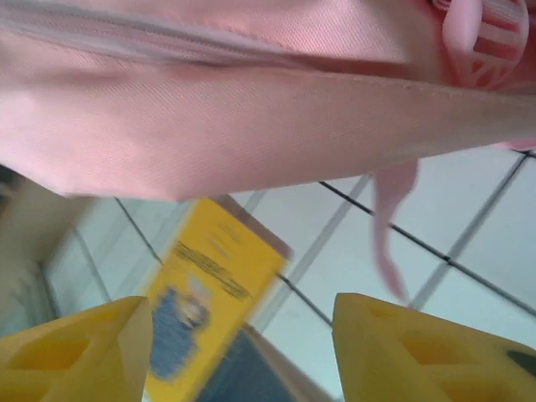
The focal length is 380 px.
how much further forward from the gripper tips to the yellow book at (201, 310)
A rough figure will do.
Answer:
About 0.23 metres.
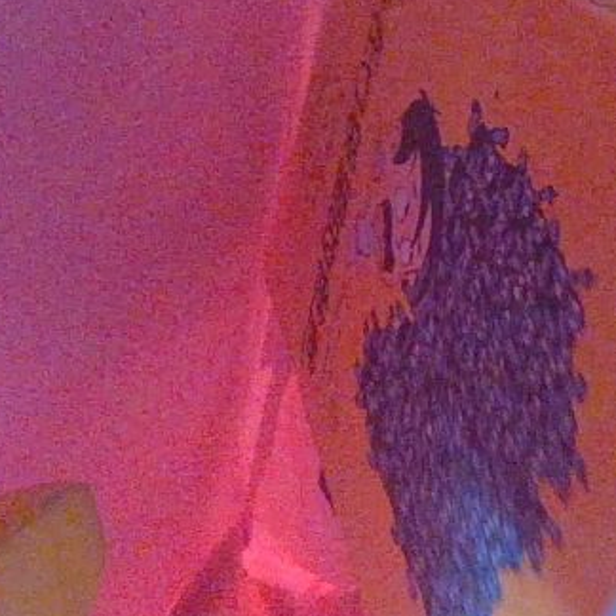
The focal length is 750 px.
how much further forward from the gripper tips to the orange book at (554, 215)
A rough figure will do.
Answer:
About 0.02 metres.
